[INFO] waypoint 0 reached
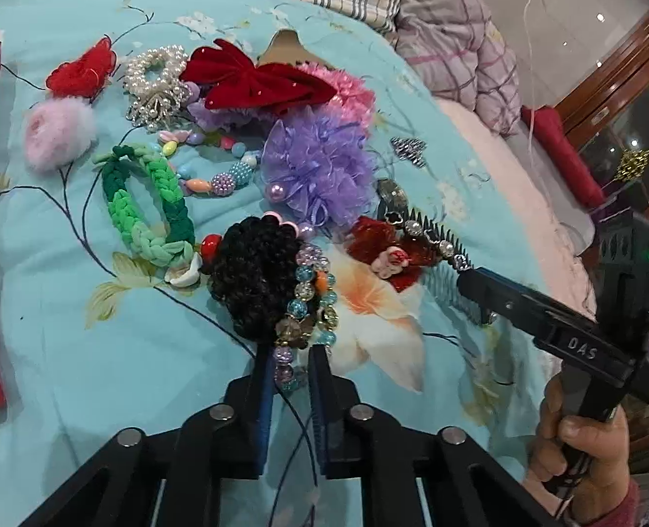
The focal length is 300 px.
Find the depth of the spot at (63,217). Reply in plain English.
The depth is 11.2 cm.

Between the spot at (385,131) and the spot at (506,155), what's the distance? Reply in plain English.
Estimated: 80.4 cm.

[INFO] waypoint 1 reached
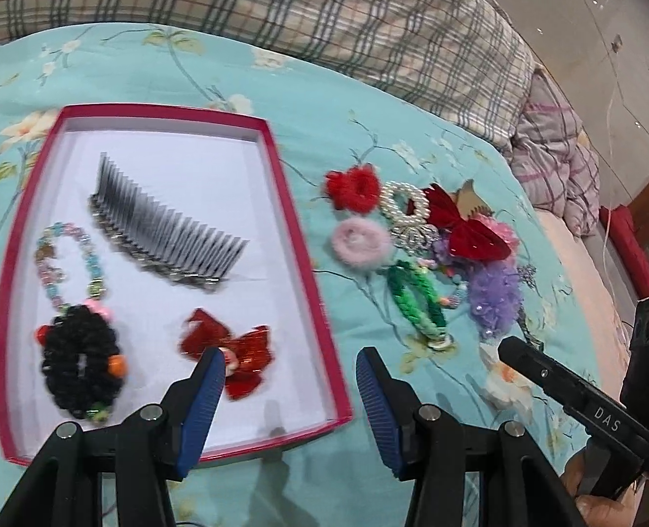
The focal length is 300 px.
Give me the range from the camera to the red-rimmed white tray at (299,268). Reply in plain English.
I'd say 22.7 cm.

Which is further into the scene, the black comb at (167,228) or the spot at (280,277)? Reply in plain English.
The spot at (280,277), I'd say.

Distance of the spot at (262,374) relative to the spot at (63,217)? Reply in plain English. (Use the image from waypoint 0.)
approx 12.9 cm

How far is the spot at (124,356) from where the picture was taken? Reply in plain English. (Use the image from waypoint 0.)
10.1 cm, roughly.

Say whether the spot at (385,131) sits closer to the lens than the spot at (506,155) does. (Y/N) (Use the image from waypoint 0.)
Y

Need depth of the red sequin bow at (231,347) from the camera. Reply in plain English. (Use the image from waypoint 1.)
About 16.8 cm.

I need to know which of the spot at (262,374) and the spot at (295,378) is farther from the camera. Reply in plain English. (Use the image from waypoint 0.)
the spot at (295,378)

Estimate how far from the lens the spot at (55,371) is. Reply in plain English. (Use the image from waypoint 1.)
Close to 10.4 cm.

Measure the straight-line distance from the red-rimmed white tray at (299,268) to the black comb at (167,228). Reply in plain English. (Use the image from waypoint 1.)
It's about 10.0 cm.

